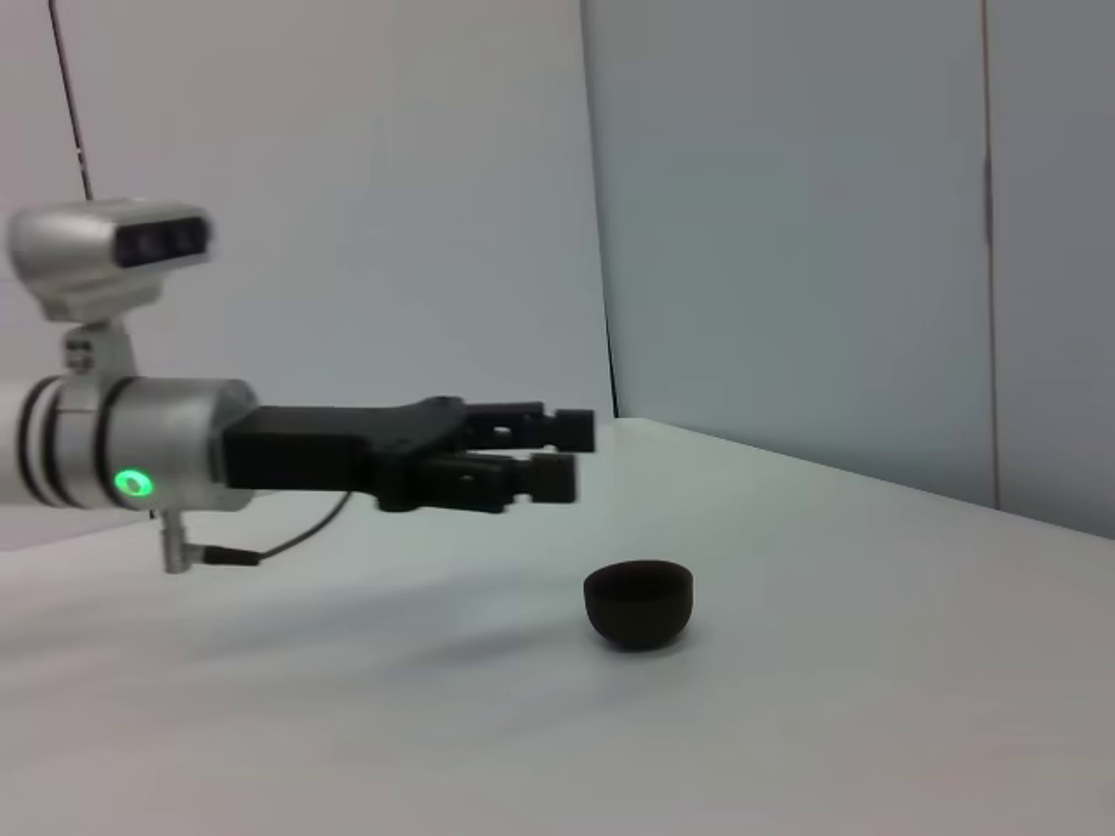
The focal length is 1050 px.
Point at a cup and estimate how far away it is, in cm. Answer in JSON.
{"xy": [640, 603], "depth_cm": 46.8}
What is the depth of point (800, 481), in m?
0.71
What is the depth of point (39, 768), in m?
0.43
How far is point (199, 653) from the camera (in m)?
0.53
